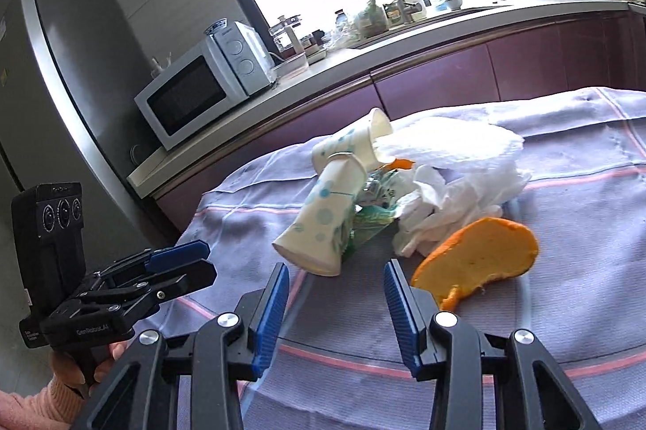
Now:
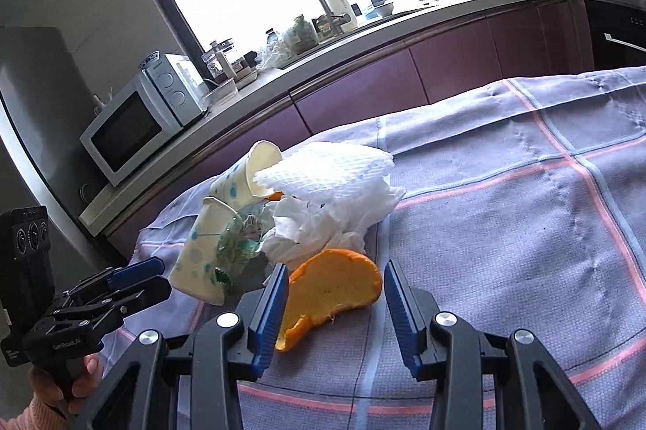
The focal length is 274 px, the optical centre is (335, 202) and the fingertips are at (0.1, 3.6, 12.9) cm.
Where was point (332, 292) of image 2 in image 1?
[477, 264]
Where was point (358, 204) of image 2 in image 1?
[493, 181]
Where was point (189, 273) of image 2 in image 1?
[313, 235]
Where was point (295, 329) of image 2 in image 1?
[450, 299]
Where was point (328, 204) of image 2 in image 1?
[467, 177]
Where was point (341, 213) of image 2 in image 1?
[478, 188]
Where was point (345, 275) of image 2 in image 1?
[498, 245]
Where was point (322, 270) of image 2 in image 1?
[475, 239]
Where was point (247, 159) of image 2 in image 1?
[369, 123]
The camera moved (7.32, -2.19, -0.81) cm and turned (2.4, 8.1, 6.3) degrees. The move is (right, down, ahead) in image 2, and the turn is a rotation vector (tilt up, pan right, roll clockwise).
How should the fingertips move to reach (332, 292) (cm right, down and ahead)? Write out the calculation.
Match in image 1: (477, 264)
Lens distortion: too large to triangulate
Depth by eye: about 15.6 cm
Right of the camera: about -0.2 cm
Down from the camera: about 5.3 cm
From the fingertips = (right, down, depth) - fingertips = (-0.2, 5.3, 15.6) - (0.1, 3.6, 12.9) = (-0.3, 1.7, 2.7) cm
Is that point where the fingertips would close? no
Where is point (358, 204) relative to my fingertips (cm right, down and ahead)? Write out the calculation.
Match in image 1: (493, 181)
Lens distortion: too large to triangulate
Depth by eye: about 19.7 cm
Right of the camera = (x - centre x) * depth / focal length = (358 - 335) * 19.7 / 274 = 1.7 cm
Down from the camera = (y - centre y) * depth / focal length = (204 - 202) * 19.7 / 274 = 0.1 cm
From the fingertips = (right, down, depth) - fingertips = (1.7, 0.1, 19.7) - (0.1, 3.6, 12.9) = (1.6, -3.5, 6.8) cm
Is that point where the fingertips would close? no
